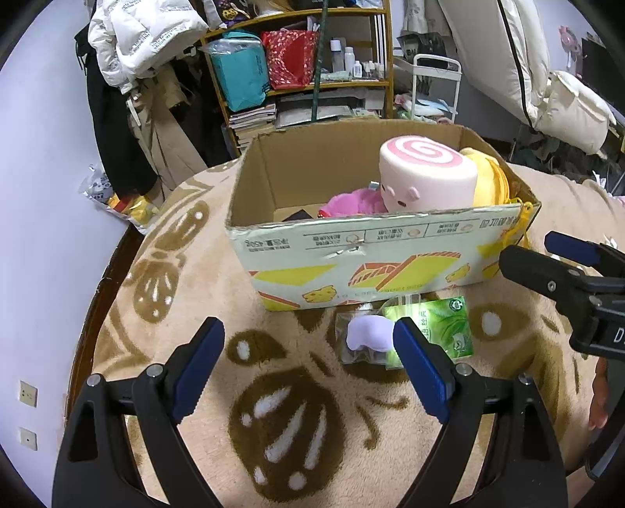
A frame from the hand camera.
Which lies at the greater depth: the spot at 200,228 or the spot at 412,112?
the spot at 412,112
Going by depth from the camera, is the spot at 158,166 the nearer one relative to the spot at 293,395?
no
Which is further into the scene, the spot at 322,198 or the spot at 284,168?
the spot at 322,198
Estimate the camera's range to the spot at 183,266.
0.281 m
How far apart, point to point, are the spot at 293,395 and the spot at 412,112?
0.904 m
